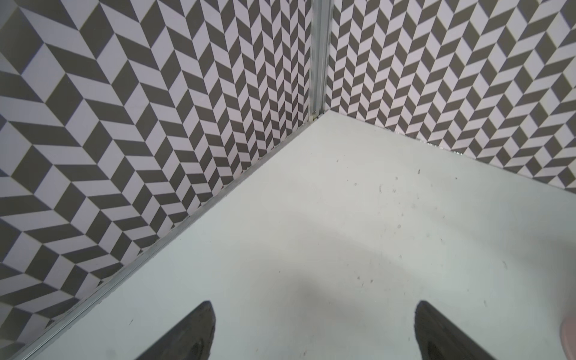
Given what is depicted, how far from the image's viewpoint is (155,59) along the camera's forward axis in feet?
0.695

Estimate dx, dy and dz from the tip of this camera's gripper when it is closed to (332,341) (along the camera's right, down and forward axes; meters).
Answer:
(0.022, 0.081, 0.101)

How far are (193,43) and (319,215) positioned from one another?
10.05 inches

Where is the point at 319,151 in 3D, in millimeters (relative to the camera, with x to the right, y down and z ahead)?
(21, -87, 406)

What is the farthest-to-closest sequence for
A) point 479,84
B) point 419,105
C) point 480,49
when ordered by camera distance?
point 419,105 → point 479,84 → point 480,49

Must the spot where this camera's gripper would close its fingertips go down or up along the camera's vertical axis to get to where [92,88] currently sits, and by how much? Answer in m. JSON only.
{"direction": "up", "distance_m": 0.143}

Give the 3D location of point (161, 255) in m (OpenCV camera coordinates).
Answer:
(-0.186, 0.068, 0.248)

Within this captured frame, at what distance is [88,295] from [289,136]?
42.0 cm

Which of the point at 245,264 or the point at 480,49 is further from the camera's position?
the point at 480,49

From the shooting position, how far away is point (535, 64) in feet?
1.004

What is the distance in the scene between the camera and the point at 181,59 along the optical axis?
9.15 inches

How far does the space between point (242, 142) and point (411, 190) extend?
1.011 feet

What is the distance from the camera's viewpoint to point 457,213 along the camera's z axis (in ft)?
1.018

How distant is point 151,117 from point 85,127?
5.6cm

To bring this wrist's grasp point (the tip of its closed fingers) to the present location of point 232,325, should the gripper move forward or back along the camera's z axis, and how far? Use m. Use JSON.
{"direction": "forward", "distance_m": 0.105}

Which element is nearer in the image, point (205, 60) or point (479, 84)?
point (205, 60)

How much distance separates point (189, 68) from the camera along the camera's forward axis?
243mm

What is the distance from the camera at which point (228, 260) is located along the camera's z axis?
244 millimetres

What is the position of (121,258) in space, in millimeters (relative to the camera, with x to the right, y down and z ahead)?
(-248, 75, 262)

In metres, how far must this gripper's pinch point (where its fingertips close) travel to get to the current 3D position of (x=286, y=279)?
0.145

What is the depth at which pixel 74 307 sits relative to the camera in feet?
0.764

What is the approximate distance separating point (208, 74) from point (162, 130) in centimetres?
9.3

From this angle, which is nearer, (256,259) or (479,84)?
(256,259)

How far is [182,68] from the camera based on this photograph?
237mm

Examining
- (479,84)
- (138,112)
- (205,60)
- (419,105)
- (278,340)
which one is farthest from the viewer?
(419,105)

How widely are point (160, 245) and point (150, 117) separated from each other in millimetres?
160

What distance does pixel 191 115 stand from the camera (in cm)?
26.8
